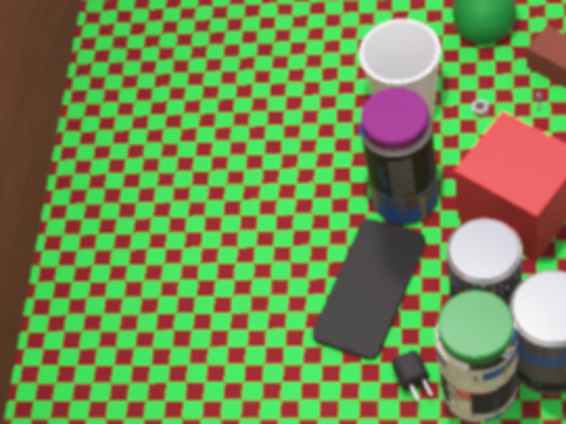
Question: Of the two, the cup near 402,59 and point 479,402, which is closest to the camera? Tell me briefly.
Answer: Point 479,402 is nearer the lens.

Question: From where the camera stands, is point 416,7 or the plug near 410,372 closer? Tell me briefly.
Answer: The plug near 410,372.

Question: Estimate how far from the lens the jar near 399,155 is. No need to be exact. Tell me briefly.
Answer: It's about 1.2 m away.

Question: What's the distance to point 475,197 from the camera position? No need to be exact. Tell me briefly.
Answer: Around 1.2 m.

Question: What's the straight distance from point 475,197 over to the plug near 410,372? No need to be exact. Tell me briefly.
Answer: 0.2 m or so.

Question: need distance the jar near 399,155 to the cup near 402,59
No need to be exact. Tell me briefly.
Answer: The distance is about 0.2 m.

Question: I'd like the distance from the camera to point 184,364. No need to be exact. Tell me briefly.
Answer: 1.2 m from the camera.

